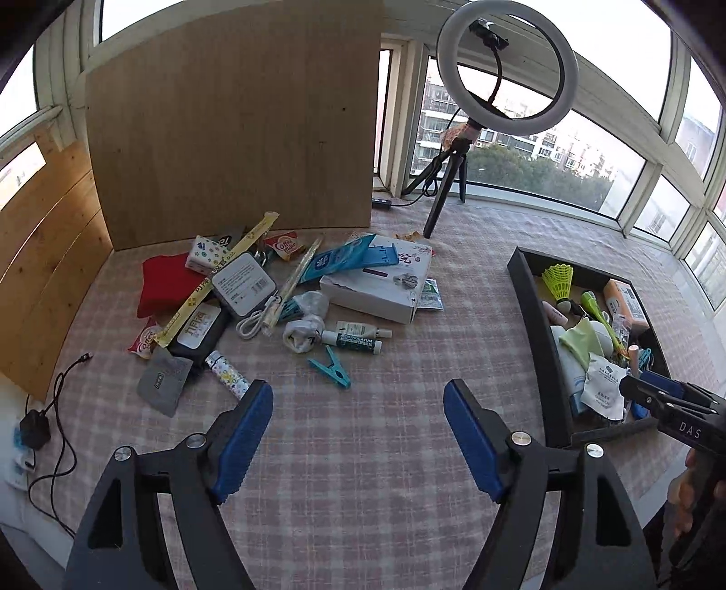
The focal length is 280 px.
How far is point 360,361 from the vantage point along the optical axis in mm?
318

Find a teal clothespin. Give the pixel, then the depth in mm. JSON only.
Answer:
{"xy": [334, 368], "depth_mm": 299}

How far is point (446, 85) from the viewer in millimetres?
305

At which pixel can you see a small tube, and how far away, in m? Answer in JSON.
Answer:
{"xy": [352, 341], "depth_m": 0.318}

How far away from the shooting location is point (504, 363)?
1.066ft

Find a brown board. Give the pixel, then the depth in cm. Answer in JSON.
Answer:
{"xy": [236, 118], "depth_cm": 32.3}

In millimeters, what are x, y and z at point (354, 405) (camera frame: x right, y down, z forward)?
(-5, 104, 286)

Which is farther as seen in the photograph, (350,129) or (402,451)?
(350,129)

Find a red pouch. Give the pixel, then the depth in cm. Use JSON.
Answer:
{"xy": [164, 284], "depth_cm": 31.9}

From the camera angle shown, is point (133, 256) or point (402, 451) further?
point (133, 256)

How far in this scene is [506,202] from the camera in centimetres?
58.6

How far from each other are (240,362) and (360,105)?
0.39 metres

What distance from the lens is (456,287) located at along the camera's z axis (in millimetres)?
402

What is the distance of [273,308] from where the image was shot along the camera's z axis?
0.32m

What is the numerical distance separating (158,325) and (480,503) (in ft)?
1.51

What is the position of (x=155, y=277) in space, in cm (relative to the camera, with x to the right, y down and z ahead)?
(-29.2, -4.3, 32.2)

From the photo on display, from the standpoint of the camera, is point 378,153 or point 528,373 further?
point 378,153

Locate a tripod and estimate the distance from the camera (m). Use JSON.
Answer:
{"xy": [454, 154], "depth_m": 0.407}

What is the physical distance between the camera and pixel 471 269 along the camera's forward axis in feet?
1.41

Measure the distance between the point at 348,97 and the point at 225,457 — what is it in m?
0.44

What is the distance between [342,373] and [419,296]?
12.7 centimetres

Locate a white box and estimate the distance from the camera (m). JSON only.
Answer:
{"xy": [377, 282], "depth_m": 0.339}

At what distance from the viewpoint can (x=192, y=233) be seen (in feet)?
1.42
